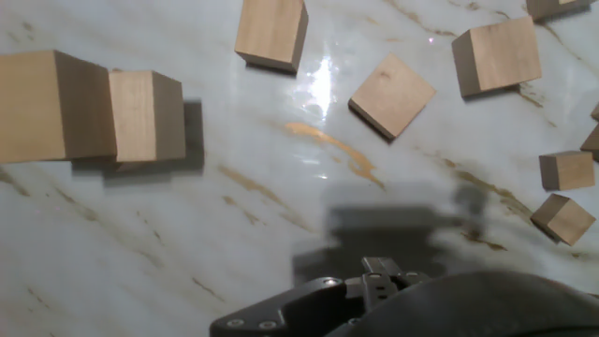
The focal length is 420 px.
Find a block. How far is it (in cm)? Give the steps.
Position in the image: (496, 50)
Edges: (489, 25), (503, 87)
Size in the image = √((503 - 489)² + (87 - 25)²) = 64 px
Actual size ≈ 4.9 cm
Depth = focal length × actual size / size in the image = 420 × 4.9 / 64 = 32.2 cm
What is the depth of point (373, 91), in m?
0.34
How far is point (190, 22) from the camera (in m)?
0.39
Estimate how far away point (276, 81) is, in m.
0.39
